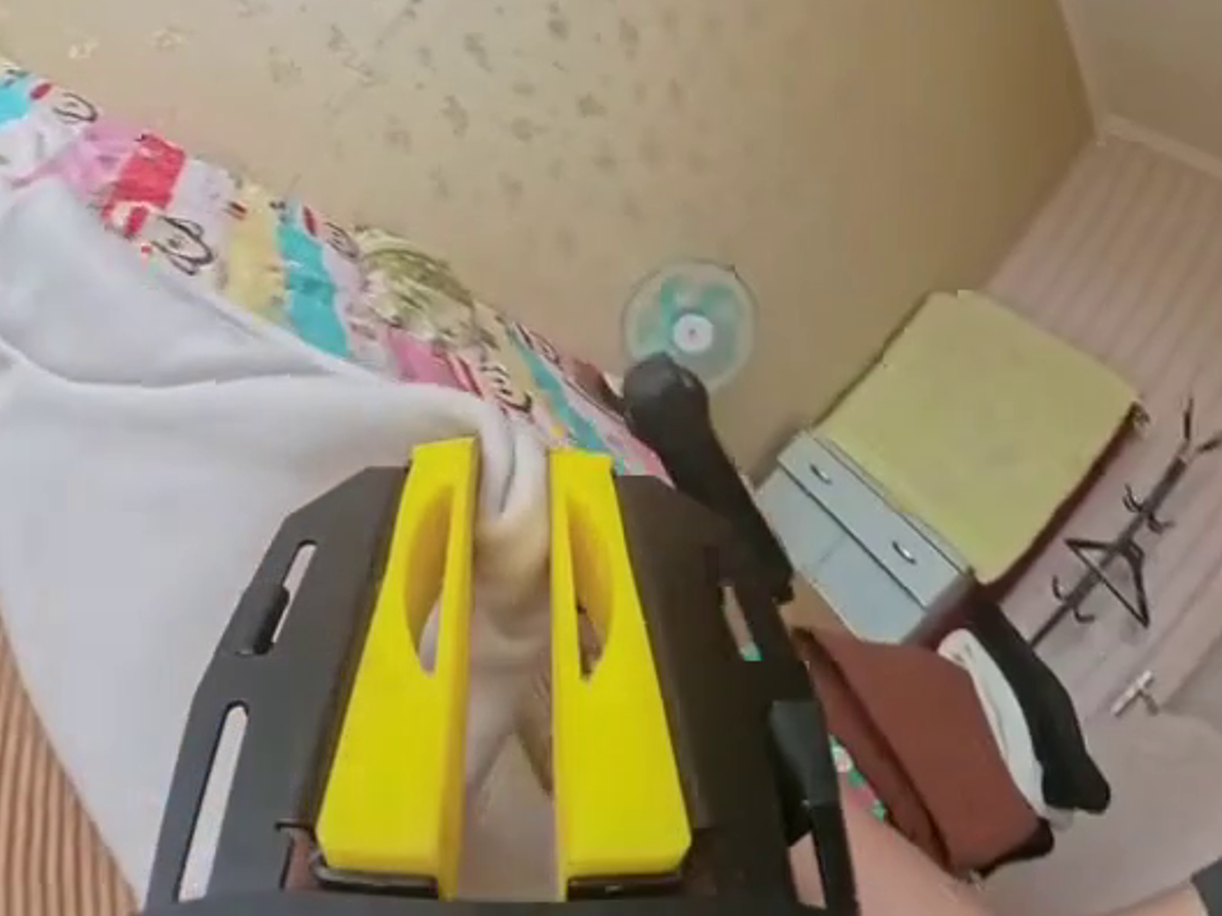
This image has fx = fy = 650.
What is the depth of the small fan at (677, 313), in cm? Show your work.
True span ≈ 37.2 cm
Edge pixels: (631, 297), (751, 340)
Span in pixels = √((751 - 631)² + (340 - 297)²) = 127 px
Distance = focal length × true span / span in pixels = 650 × 37.2 / 127 = 190.4 cm
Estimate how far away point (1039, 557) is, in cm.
209.9
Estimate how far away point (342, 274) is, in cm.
135.5
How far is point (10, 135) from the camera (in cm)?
84.3
